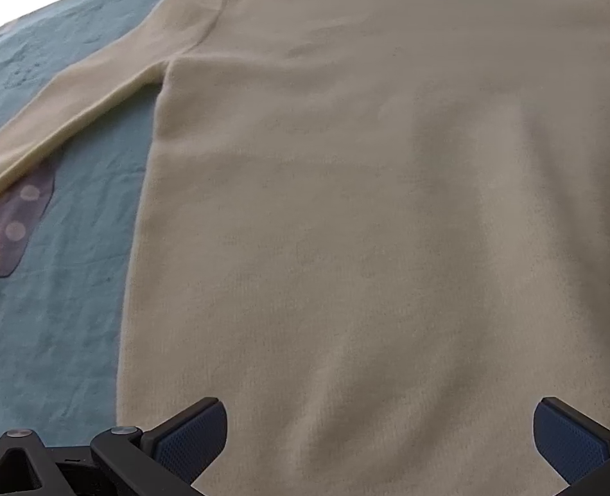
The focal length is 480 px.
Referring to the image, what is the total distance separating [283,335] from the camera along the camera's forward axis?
20.8 cm

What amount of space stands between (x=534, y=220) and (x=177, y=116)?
0.225 metres

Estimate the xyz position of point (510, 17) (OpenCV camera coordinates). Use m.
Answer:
(0.158, -0.191, 0.331)

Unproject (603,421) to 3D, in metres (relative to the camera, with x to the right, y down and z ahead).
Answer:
(0.112, 0.065, 0.148)

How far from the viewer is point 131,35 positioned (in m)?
0.409

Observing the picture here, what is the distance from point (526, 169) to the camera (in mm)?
227

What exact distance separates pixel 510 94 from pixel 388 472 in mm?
234

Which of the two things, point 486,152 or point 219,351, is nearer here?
point 219,351

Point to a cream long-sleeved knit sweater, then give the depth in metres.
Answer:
(376, 169), 0.253 metres

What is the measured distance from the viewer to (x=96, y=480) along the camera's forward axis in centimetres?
8.5

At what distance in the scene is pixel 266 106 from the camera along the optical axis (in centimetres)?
29.8

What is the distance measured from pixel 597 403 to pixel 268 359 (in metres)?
0.137

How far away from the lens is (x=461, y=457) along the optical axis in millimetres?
165

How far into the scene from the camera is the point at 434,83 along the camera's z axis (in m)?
0.289

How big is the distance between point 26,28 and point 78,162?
0.370m

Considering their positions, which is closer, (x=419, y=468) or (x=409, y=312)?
(x=419, y=468)

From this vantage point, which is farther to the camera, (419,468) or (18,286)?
(18,286)

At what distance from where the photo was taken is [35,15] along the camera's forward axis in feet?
1.783
